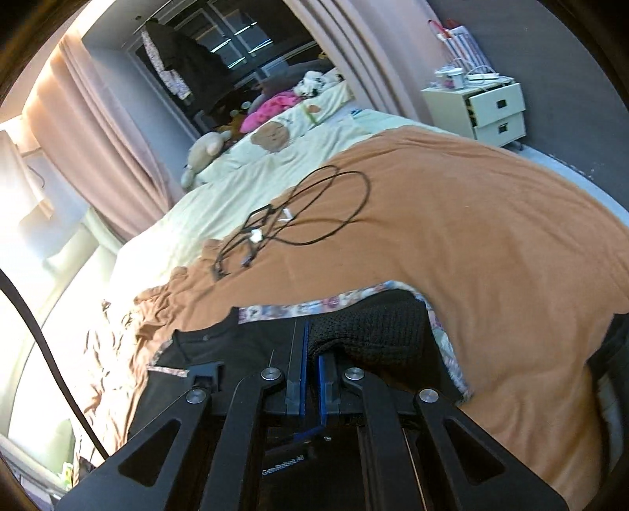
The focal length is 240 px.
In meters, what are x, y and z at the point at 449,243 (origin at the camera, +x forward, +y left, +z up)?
(0.275, -0.167, 0.026)

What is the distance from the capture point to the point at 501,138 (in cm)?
91.0

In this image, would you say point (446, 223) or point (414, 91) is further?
point (414, 91)

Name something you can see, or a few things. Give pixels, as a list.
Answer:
- white nightstand [496, 112]
- striped bag [469, 51]
- plush bear [208, 149]
- cream duvet [244, 196]
- orange blanket [491, 235]

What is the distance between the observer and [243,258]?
0.491 meters

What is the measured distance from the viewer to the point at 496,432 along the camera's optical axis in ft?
0.428

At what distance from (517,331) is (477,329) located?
0.146 feet

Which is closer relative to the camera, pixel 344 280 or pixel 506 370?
pixel 506 370

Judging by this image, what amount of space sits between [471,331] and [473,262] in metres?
0.083

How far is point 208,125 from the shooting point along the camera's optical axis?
1362 millimetres

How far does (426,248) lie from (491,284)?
96 millimetres

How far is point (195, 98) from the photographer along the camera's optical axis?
1263mm

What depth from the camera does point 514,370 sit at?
0.512 ft

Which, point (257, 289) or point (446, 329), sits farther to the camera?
point (257, 289)

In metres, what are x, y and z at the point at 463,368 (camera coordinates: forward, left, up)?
(0.187, -0.138, -0.095)

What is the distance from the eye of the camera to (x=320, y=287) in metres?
0.339

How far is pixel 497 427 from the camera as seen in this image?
133mm

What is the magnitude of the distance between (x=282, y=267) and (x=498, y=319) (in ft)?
1.058
